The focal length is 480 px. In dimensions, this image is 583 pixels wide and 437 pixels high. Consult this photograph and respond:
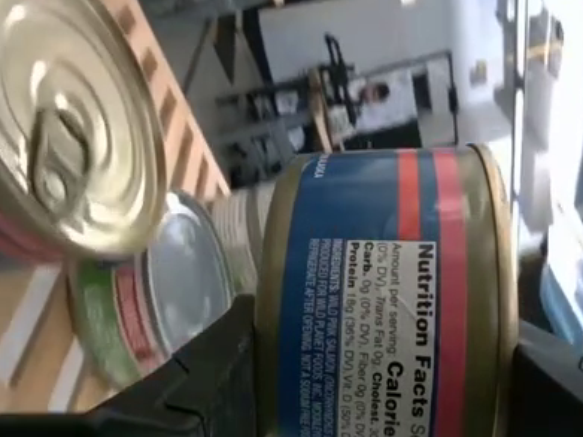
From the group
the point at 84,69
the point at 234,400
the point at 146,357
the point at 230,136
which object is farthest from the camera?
the point at 230,136

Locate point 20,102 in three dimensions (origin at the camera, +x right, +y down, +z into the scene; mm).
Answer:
(-67, -29, 123)

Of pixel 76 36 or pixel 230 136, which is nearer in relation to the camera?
pixel 76 36

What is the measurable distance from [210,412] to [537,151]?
4320mm

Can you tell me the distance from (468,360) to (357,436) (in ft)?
0.075

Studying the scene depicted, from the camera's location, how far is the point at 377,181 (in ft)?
0.303

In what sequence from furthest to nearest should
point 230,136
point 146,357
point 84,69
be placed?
point 230,136, point 146,357, point 84,69

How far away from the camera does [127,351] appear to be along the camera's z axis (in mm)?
184

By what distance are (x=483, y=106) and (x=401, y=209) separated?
4079 mm

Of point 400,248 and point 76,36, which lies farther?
point 76,36

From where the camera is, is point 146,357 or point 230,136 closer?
point 146,357

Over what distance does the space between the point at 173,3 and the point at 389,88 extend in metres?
1.706

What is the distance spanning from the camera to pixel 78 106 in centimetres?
14.6

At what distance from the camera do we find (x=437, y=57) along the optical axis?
3.660 metres

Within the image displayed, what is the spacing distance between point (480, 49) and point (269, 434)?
405.1 cm

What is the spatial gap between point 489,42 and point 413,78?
62.2 cm

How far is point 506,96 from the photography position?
12.265 ft

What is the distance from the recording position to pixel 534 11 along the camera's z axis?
11.465ft

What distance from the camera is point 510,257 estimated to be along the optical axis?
8.1 cm

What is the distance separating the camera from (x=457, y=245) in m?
0.082

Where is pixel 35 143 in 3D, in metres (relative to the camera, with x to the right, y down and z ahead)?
(-0.064, -0.019, 0.124)

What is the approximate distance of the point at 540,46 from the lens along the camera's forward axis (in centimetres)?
356.6

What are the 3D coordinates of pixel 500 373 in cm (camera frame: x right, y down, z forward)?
(3.4, 2.5, 7.5)
